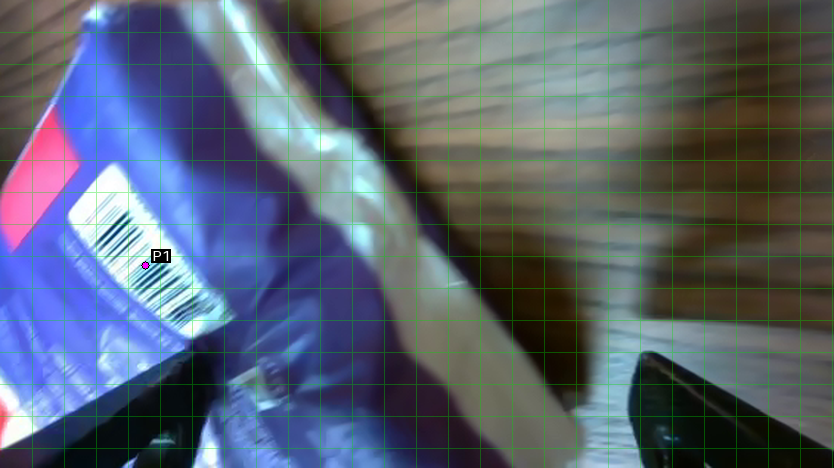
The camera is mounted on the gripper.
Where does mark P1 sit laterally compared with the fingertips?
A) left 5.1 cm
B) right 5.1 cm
A
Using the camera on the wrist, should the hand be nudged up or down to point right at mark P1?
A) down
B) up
B
